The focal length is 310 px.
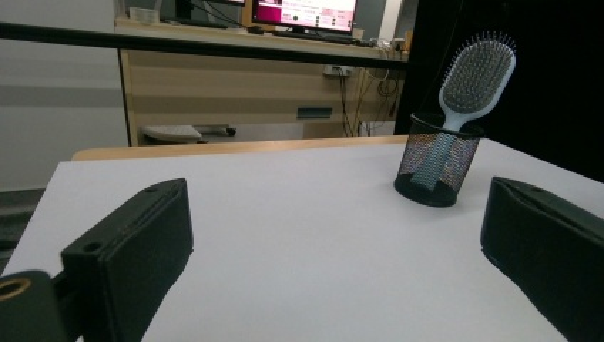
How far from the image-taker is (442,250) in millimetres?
305

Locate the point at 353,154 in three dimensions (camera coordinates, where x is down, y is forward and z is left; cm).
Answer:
(-2.8, 52.1, -8.7)

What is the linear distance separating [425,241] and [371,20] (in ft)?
11.094

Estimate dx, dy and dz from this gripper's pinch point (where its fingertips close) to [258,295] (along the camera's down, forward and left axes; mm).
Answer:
(84, 113, 42)

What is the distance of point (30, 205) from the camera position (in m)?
1.252

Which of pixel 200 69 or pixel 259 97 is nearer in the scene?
pixel 200 69

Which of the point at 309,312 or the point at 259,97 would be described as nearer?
the point at 309,312

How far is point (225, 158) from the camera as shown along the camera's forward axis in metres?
0.440

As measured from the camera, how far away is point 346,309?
225 mm

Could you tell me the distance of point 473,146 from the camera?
36.3 cm

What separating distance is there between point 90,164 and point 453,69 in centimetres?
47.6

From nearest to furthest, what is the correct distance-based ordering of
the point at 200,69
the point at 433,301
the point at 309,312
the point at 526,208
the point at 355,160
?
the point at 526,208, the point at 309,312, the point at 433,301, the point at 355,160, the point at 200,69

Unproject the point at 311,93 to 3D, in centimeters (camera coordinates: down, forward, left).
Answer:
(-40.5, 161.0, -4.6)

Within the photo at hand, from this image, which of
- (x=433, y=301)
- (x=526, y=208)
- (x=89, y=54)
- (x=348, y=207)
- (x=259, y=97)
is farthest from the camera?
(x=259, y=97)

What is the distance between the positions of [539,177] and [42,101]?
1.501 metres

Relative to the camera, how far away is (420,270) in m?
0.275

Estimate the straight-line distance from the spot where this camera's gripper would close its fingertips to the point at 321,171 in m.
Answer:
0.328

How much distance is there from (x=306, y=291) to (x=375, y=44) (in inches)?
68.68

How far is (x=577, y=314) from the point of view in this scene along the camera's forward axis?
0.208ft

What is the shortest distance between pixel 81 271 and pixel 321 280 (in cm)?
21.3

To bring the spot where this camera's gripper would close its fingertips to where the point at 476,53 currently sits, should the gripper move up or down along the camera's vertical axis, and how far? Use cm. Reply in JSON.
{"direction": "up", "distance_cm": 15.7}

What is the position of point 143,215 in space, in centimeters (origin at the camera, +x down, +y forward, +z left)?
(1.0, 7.0, 3.6)

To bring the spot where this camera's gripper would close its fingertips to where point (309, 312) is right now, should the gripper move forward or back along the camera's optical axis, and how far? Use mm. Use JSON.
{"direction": "forward", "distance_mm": 105}

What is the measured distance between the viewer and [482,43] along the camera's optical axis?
385 millimetres

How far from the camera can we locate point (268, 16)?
1654mm

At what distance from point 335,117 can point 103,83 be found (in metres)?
1.099

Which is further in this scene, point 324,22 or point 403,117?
point 324,22
